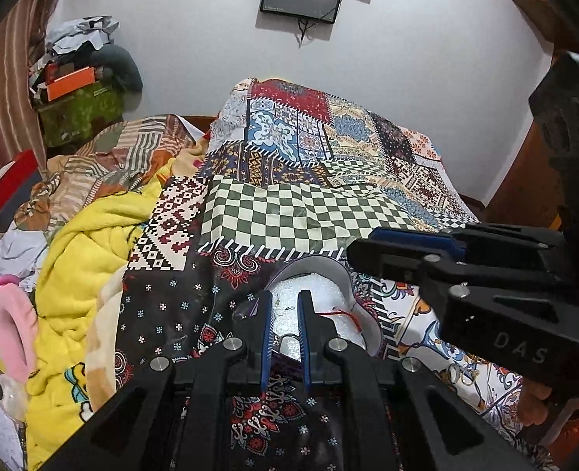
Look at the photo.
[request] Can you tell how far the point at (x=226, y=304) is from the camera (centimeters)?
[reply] I'd estimate 17.9 centimeters.
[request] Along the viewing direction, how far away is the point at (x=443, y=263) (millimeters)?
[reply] 79 millimeters from the camera.
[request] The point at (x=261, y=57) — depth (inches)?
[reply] About 42.5 inches.
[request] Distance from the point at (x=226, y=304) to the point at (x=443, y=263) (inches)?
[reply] Somewhere around 6.1 inches.
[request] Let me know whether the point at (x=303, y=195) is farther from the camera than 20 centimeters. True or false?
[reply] true
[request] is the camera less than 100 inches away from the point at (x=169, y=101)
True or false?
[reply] true
